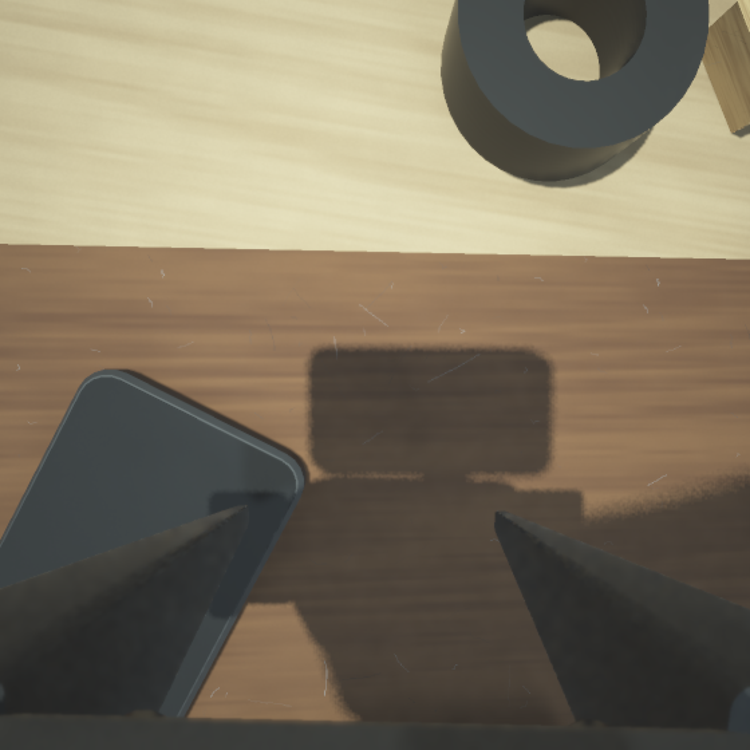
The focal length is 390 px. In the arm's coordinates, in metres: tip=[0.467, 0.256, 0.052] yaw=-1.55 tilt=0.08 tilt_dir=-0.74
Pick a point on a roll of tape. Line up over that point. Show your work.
Roll of tape: at (553, 109)
Going straight down, the gripper lands at: (369, 493)
Gap right in the image ≈ 0.044 m
Gap up in the image ≈ 0.106 m
Image right, in the arm's axes = (cos(yaw), sin(yaw)) = (cos(-1.55), sin(-1.55)) = (0.021, -1.000)
Image up, in the arm's axes = (-sin(yaw), cos(yaw)) = (1.000, 0.021)
Move = gap right × image right + gap up × image up = 0.044 × (0.021, -1.000) + 0.106 × (1.000, 0.021) = (0.107, -0.042) m
New position = tip + move = (0.467, 0.256) + (0.107, -0.042) = (0.574, 0.214) m
Distance to move = √(0.107² + (-0.042)²) = 0.115 m
Lined up before moving (within 0.02 m)? 0.115 ≥ 0.02, so no
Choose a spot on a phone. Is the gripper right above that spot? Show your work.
Phone: at (146, 485)
Going straight down, the gripper lands at: (369, 493)
Gap right in the image ≈ -0.063 m
Gap up in the image ≈ 0.004 m
Image right, in the arm's axes = (cos(yaw), sin(yaw)) = (cos(-1.55), sin(-1.55)) = (0.021, -1.000)
Image up, in the arm's axes = (-sin(yaw), cos(yaw)) = (1.000, 0.021)
Move = gap right × image right + gap up × image up = -0.063 × (0.021, -1.000) + 0.004 × (1.000, 0.021) = (0.003, 0.063) m
New position = tip + move = (0.467, 0.256) + (0.003, 0.063) = (0.470, 0.319) m
Distance to move = √(0.003² + 0.063²) = 0.063 m
Lined up (within 0.02 m)? 0.063 ≥ 0.02, so no
